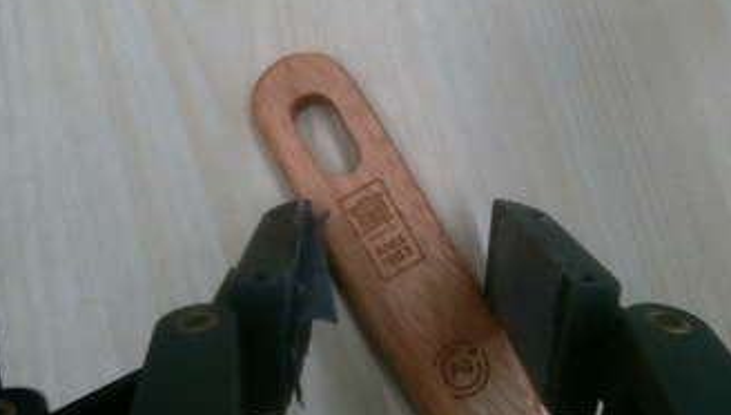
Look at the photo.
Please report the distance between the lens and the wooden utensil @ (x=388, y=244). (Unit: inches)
4.2 inches
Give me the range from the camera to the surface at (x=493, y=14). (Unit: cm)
12.2 centimeters
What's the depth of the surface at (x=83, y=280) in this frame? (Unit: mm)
107 millimeters
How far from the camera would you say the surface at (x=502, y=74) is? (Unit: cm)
12.0 centimeters
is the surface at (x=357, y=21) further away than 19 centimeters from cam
nope
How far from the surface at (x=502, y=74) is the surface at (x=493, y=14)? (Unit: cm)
1.6 centimeters
